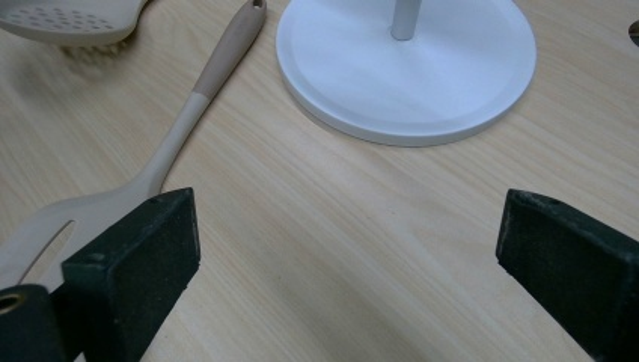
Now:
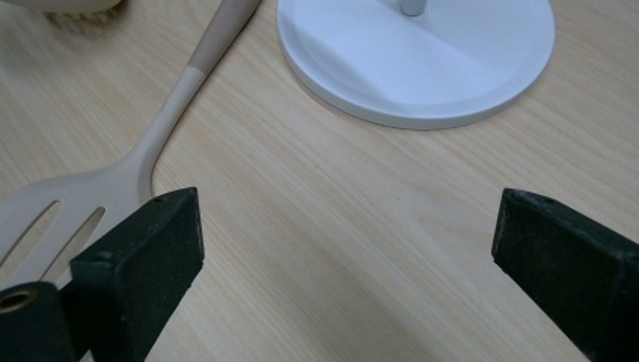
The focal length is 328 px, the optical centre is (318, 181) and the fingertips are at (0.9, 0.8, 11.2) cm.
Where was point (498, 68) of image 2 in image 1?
[484, 87]
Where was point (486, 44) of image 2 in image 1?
[472, 64]
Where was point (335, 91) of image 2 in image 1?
[331, 112]
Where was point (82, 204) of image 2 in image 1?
[95, 223]
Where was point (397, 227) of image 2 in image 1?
[393, 239]
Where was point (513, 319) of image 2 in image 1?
[507, 325]
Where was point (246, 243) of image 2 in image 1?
[249, 258]
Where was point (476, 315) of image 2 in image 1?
[471, 323]
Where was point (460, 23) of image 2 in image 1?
[447, 45]
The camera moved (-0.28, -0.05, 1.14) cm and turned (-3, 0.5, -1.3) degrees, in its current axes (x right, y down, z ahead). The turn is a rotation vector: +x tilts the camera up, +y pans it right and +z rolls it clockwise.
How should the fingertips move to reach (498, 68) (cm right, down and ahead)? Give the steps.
In image 1: (484, 87)
Lens distortion: small
Corrected for the turn = (484, 87) rotated by (3, -0.5, 1.3) degrees = (485, 72)
Parallax in x = 485 - 498 = -13 px
Pixels from centre = 485 - 318 = 167 px
Depth = (focal length * move right - pixels from centre * move ahead) / parallax = (328 * (-0.28) - 167 * 1.14) / (-13) = (-91.84 - 190.38) / (-13) = -282.22 / (-13) = 21.7 cm
Right of the camera: about 12.0 cm
Down from the camera: about -7.6 cm
Offset = (right, down, depth) - fingertips = (12.0, -7.6, 21.7) - (0.9, 0.8, 11.2) = (11.1, -8.4, 10.5) cm
Would the fingertips close on that exact spot? no
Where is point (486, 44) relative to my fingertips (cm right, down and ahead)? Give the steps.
In image 1: (472, 64)
Lens distortion: small
Corrected for the turn = (472, 64) rotated by (3, -0.5, 1.3) degrees = (474, 48)
Parallax in x = 474 - 486 = -12 px
Pixels from centre = 474 - 318 = 156 px
Depth = (focal length * move right - pixels from centre * move ahead) / parallax = (328 * (-0.28) - 156 * 1.14) / (-12) = (-91.84 - 177.84) / (-12) = -269.68 / (-12) = 22.5 cm
Right of the camera = (x - centre x) * depth / focal length = (486 - 318) * 22.5 / 328 = 11.5 cm
Down from the camera = (y - centre y) * depth / focal length = (44 - 181) * 22.5 / 328 = -9.4 cm
Offset = (right, down, depth) - fingertips = (11.5, -9.4, 22.5) - (0.9, 0.8, 11.2) = (10.6, -10.2, 11.3) cm
Would the fingertips close on that exact spot? no
